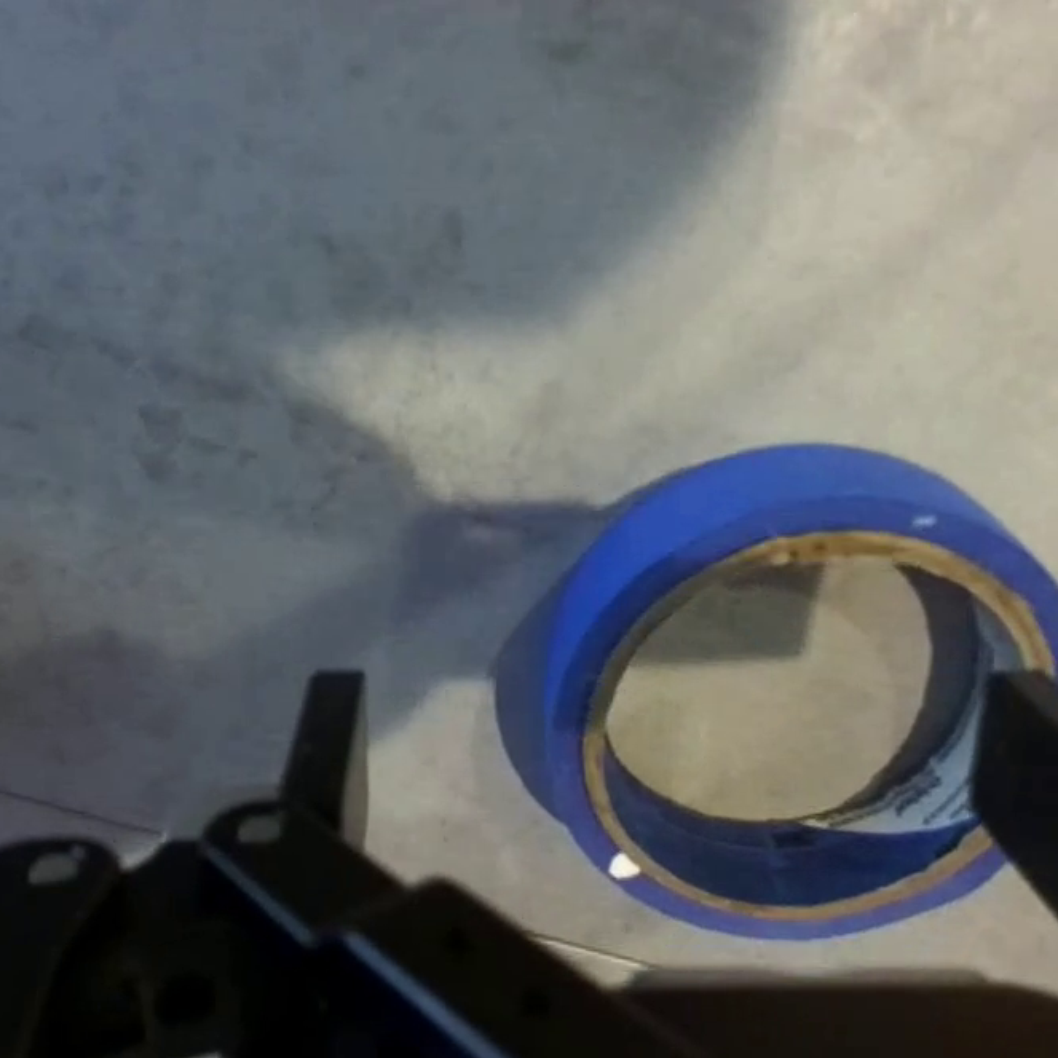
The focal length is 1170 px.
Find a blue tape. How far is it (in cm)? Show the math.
Pixel: (824, 875)
Edges: (680, 916), (914, 466)
Size in pixels = √((914 - 680)² + (916 - 466)²) = 507 px
Real size ≈ 9.1 cm
Depth = focal length × real size / size in pixels = 1170 × 9.1 / 507 = 21.0 cm
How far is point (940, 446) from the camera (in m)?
0.202
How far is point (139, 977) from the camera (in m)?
0.111
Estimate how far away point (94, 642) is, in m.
0.224
